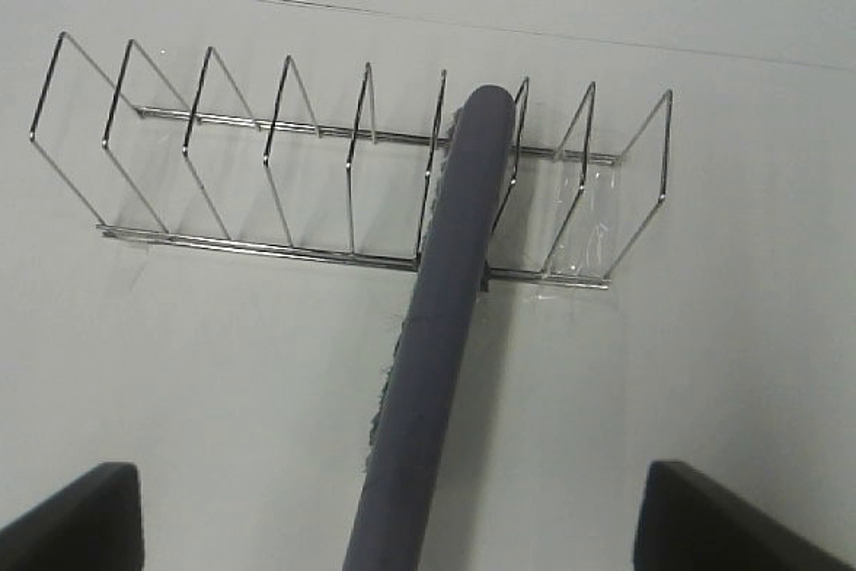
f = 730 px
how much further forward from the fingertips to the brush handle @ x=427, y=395 The brush handle @ x=427, y=395: 16.1 centimetres.
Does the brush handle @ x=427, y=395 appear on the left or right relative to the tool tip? Right, that's it.
